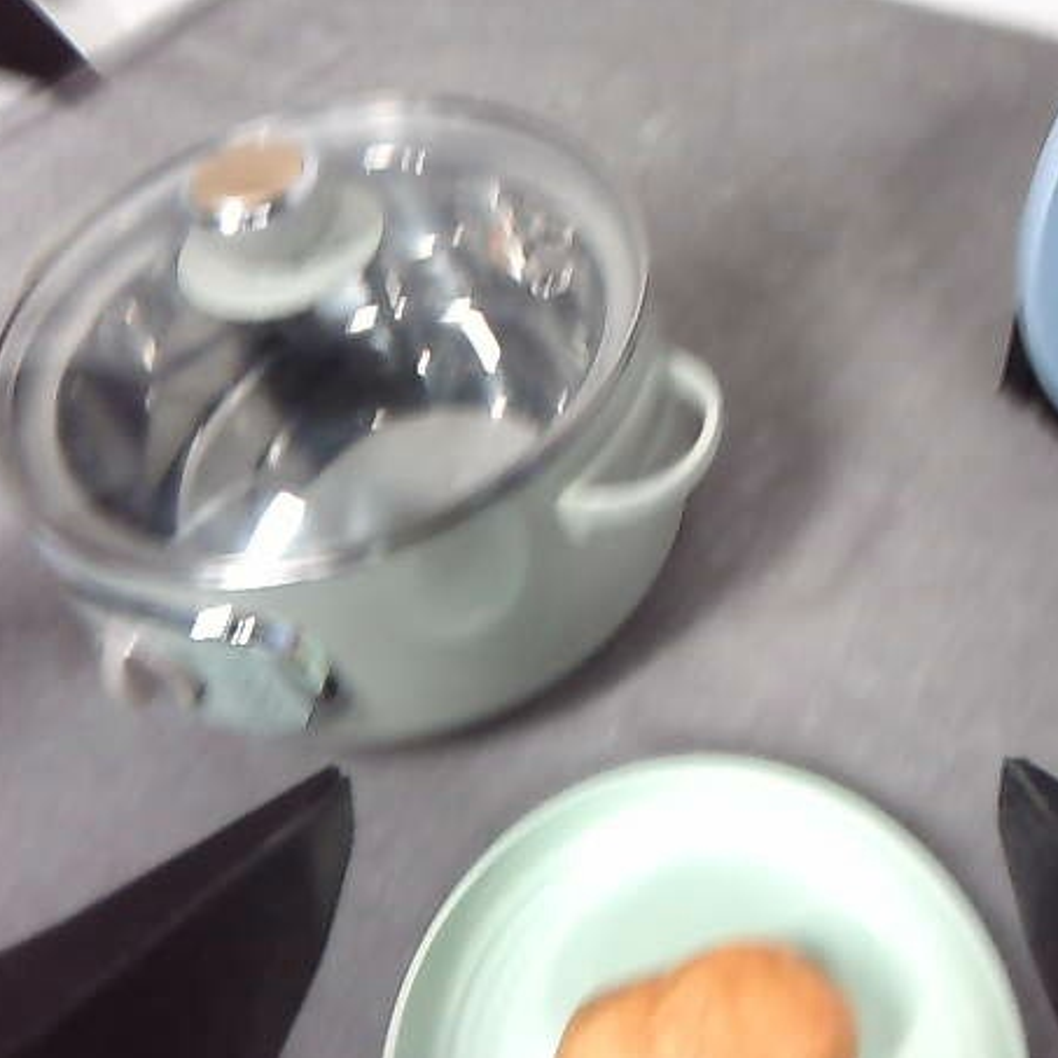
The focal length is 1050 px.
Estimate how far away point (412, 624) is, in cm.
34.7
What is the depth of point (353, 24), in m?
0.776
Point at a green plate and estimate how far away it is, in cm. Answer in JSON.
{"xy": [669, 858], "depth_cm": 38.6}
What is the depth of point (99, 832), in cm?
42.5
